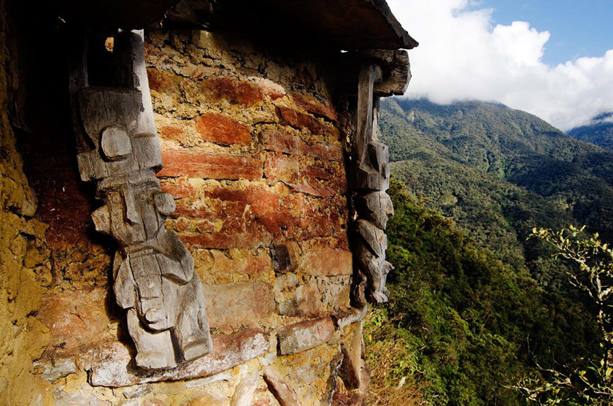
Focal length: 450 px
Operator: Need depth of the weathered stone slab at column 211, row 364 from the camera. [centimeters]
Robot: about 109.7 cm
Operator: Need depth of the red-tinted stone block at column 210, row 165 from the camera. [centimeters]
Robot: about 118.0 cm
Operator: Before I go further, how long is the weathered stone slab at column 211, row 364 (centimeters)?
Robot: about 42.1 cm
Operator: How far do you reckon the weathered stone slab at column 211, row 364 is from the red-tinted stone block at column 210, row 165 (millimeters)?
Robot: about 496 mm
